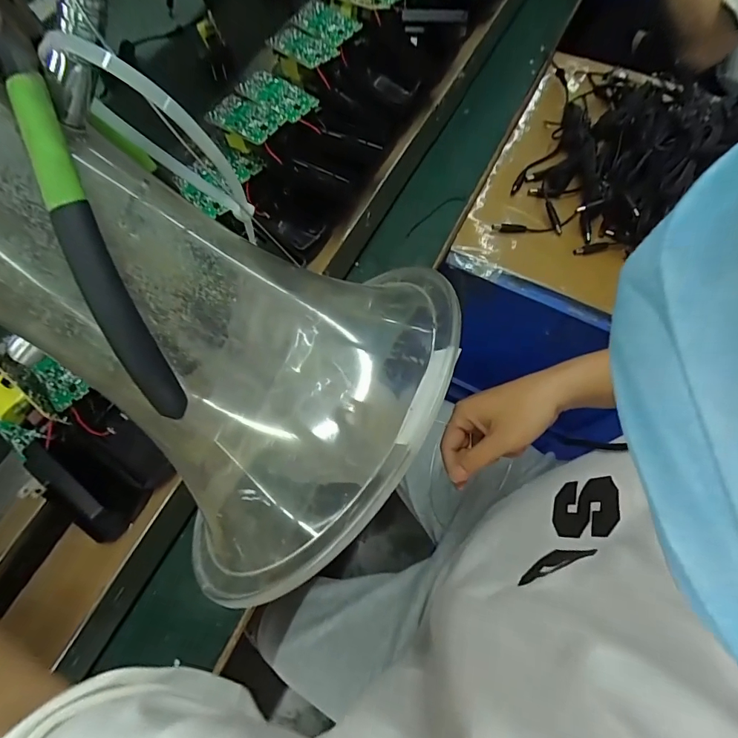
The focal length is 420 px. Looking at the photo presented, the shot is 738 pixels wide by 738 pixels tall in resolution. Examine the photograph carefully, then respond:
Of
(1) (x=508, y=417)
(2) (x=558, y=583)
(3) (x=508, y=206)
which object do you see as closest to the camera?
(2) (x=558, y=583)

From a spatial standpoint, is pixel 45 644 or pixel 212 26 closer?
pixel 45 644

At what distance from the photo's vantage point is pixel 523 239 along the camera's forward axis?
489 millimetres

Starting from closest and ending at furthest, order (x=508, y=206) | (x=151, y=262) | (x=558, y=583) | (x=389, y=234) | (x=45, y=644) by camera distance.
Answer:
(x=151, y=262), (x=558, y=583), (x=45, y=644), (x=389, y=234), (x=508, y=206)

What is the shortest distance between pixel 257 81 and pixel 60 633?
44.5 cm

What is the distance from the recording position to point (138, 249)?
13.8cm

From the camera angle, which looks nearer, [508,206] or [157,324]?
[157,324]

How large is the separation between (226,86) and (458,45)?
291 mm

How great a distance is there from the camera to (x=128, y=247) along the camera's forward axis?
0.446ft

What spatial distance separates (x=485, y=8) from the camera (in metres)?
0.51

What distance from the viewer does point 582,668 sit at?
6.30 inches

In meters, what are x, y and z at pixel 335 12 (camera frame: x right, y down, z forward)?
(-0.032, -0.339, 0.402)

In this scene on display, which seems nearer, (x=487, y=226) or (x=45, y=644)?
(x=45, y=644)

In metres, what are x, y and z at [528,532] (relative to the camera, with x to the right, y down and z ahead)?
(0.129, 0.132, 0.342)

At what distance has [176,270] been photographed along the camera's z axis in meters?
0.14

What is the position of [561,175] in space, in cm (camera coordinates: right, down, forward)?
(23.1, -23.2, 50.8)

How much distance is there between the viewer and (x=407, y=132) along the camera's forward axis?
41.7cm

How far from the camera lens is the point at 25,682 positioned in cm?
19.0

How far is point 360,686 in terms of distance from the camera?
0.48 m

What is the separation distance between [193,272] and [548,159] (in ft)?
1.73

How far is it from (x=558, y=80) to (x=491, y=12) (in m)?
0.14

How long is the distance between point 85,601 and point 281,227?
31.9 cm

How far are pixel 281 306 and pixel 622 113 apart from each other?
518 mm
